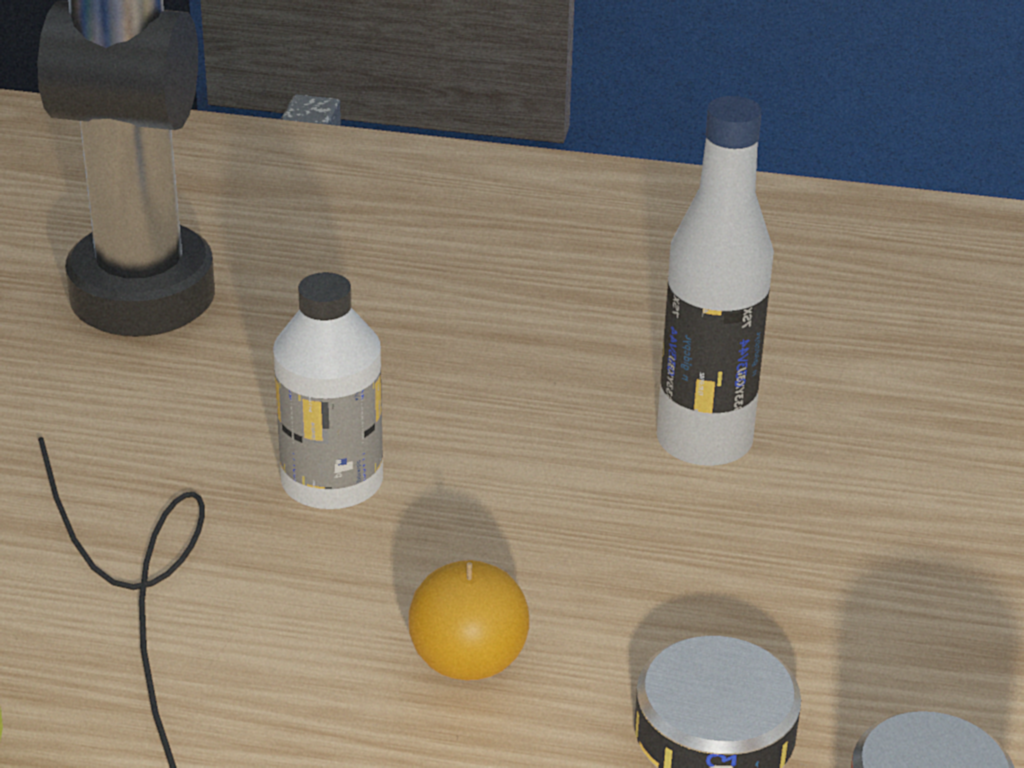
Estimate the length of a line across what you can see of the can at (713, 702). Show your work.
Physical size: about 8.4 cm
Endpoints: (636, 702), (800, 702)
Apparent size = 800 - 636 = 164 px
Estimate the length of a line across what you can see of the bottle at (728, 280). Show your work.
Physical size: about 5.9 cm
Endpoints: (668, 276), (769, 284)
Apparent size = sqrt((769 - 668)^2 + (284 - 276)^2) = 101 px
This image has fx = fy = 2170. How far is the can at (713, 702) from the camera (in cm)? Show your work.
Depth = focal length * physical size / apparent size = 2170 * 8.4 / 164 = 111.1 cm
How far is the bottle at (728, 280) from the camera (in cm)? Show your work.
Depth = focal length * physical size / apparent size = 2170 * 5.9 / 101 = 126.8 cm
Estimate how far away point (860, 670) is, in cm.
118.6
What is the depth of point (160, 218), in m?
1.397
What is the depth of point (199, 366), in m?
1.398
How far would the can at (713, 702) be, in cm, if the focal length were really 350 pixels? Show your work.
Depth = focal length * physical size / apparent size = 350 * 8.4 / 164 = 17.9 cm
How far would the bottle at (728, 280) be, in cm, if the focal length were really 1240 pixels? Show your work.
Depth = focal length * physical size / apparent size = 1240 * 5.9 / 101 = 72.4 cm
